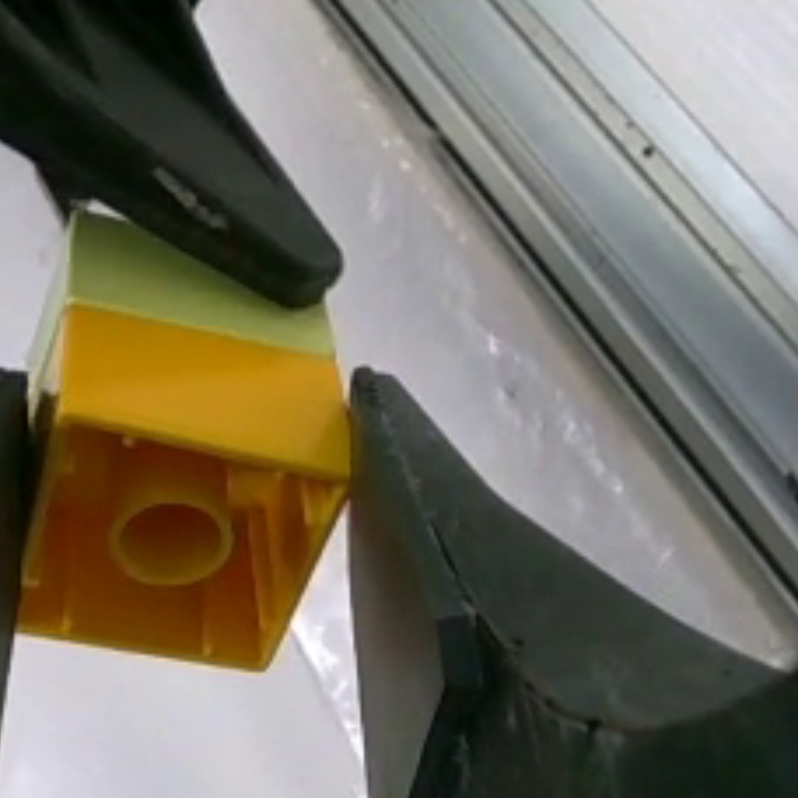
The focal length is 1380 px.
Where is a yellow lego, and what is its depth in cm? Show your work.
Position in the image: (190, 393)
Edge pixels: (153, 651), (216, 274)
Span in pixels = √((216 − 153)² + (651 − 274)²) = 382 px
Real span ≈ 4.3 cm
Distance = focal length × real span / span in pixels = 1380 × 4.3 / 382 = 15.5 cm
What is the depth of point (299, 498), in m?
0.143
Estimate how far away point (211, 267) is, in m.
0.164
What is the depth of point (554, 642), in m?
0.077
